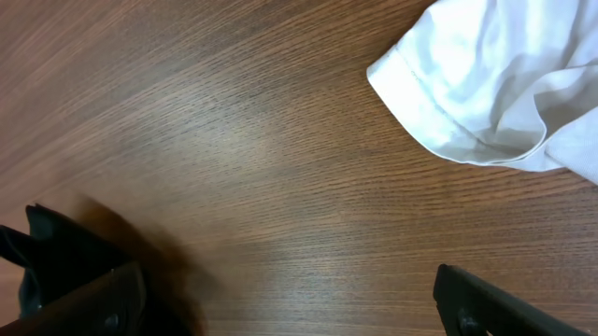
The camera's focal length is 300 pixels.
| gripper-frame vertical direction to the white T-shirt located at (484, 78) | Up. |
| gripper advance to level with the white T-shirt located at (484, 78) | 0.094 meters. |
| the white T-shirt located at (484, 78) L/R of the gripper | Right. |
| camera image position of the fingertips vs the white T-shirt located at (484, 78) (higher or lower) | Lower. |
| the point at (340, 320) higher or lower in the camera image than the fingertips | Lower. |
